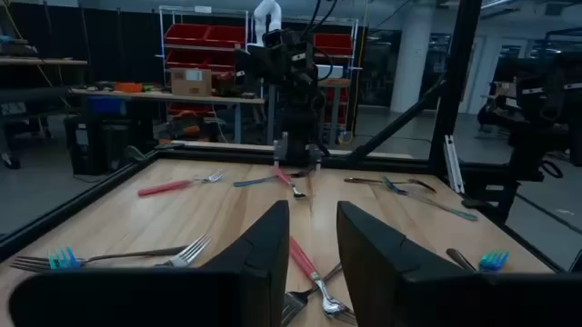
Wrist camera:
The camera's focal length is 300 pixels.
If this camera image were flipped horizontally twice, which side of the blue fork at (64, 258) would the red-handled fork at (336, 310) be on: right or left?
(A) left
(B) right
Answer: B
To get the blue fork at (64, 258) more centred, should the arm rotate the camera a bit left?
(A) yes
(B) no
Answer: A
